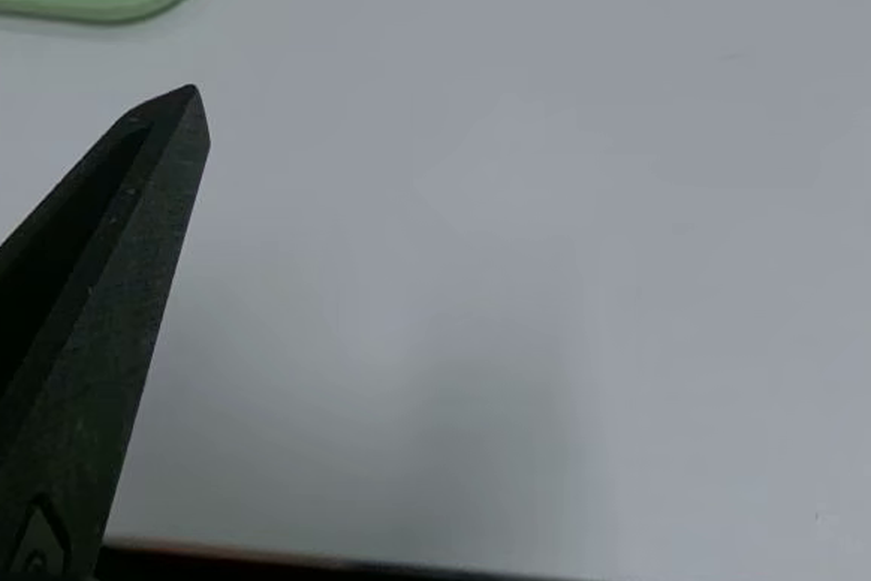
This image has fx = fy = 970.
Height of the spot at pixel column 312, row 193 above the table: 0.0cm
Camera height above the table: 28.8cm
